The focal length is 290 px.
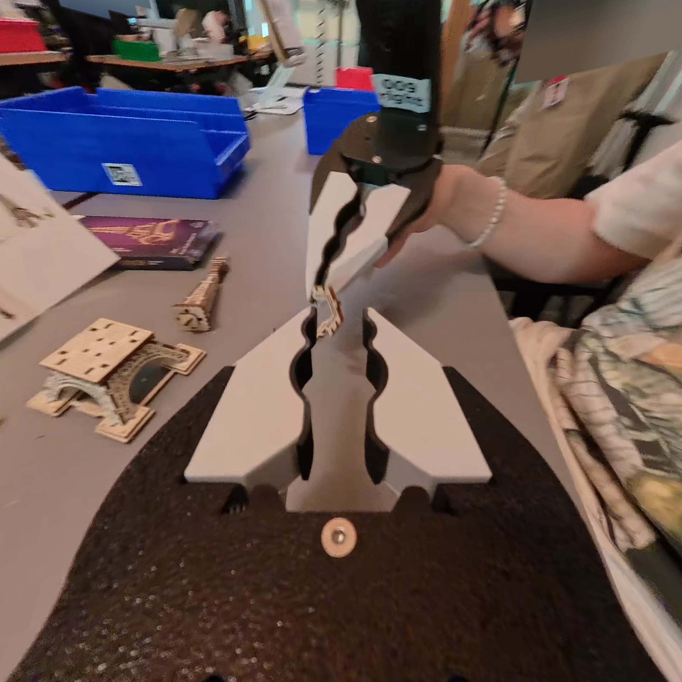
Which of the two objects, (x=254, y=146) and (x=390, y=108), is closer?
(x=390, y=108)

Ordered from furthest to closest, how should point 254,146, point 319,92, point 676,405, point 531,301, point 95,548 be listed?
point 319,92
point 254,146
point 531,301
point 676,405
point 95,548

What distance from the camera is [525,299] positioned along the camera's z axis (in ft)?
1.454

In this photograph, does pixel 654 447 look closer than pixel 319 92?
Yes

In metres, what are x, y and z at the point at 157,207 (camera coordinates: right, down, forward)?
(-0.272, -0.199, 0.425)

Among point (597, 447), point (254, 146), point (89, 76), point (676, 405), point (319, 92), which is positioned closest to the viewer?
point (676, 405)

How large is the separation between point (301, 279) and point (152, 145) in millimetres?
301

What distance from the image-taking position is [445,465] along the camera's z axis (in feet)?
0.216

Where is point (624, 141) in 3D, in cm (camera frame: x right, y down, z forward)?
(222.5, -156.0, 224.1)

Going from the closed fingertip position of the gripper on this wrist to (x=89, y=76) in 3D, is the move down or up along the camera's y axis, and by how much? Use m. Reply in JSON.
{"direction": "up", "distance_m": 2.229}

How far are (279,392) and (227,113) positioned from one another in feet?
2.132

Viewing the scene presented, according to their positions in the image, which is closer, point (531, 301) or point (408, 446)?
point (408, 446)

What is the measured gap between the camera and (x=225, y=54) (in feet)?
10.054

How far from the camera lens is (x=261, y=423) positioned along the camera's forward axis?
7.5 cm

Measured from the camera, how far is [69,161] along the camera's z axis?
1.351 ft

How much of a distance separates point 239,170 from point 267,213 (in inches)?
7.90

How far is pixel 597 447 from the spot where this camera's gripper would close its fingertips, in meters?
0.237

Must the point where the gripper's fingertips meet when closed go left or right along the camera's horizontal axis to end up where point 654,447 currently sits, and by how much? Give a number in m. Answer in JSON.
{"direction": "right", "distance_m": 0.211}

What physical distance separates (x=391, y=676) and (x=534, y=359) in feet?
1.076

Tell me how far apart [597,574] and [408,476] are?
3.4 cm

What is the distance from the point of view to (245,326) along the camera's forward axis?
0.268 m

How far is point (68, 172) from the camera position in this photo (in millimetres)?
424

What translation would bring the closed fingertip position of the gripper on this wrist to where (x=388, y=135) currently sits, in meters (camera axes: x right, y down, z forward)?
(0.035, -0.139, 0.061)

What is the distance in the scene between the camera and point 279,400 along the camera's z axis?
0.272 ft

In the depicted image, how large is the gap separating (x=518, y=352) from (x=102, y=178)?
1.984 feet

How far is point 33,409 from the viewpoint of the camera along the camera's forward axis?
0.658 ft

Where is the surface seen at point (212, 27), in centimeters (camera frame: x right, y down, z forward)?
(-135.3, -331.2, 302.3)
